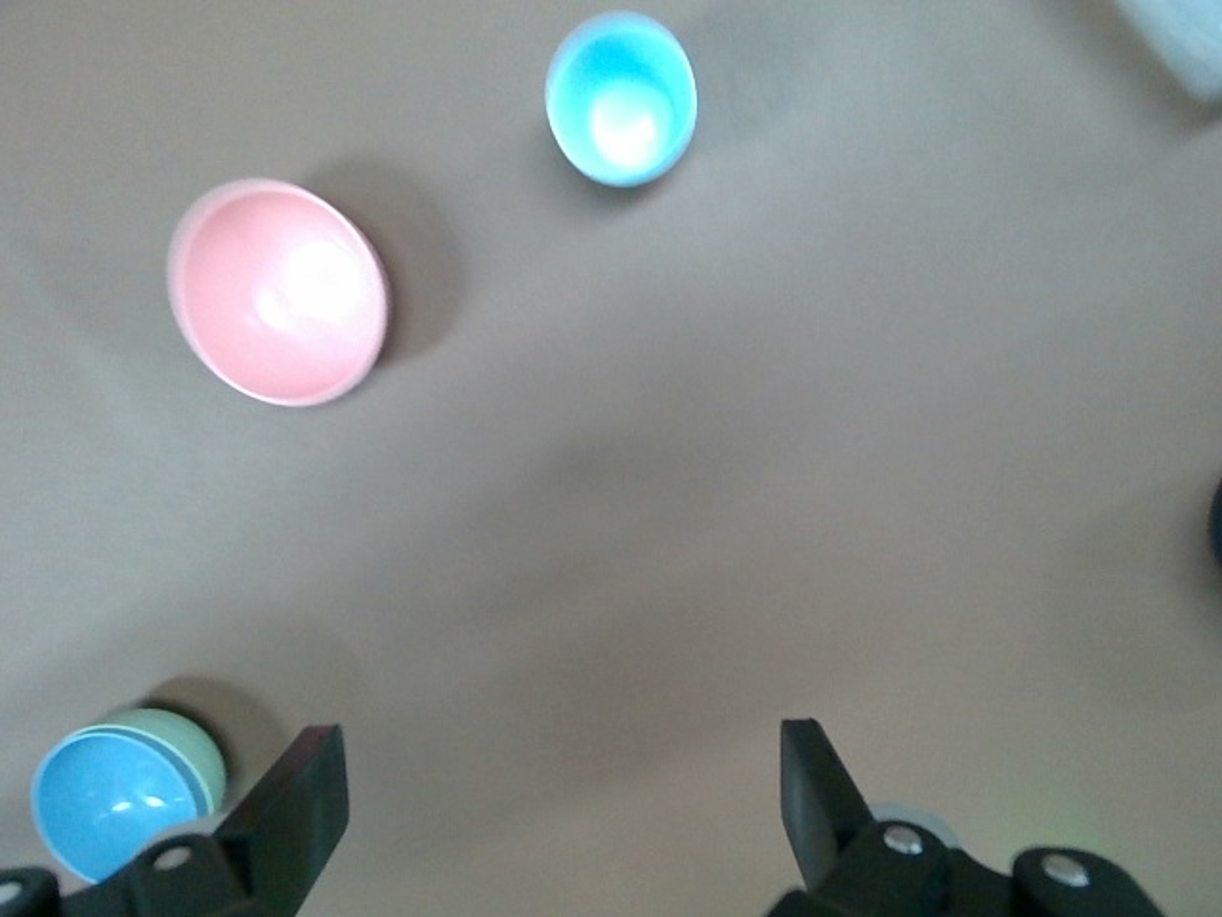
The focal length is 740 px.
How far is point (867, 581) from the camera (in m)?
0.526
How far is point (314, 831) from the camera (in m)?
0.132
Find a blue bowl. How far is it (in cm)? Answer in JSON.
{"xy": [621, 85], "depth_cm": 43.3}
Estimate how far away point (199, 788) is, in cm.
56.1
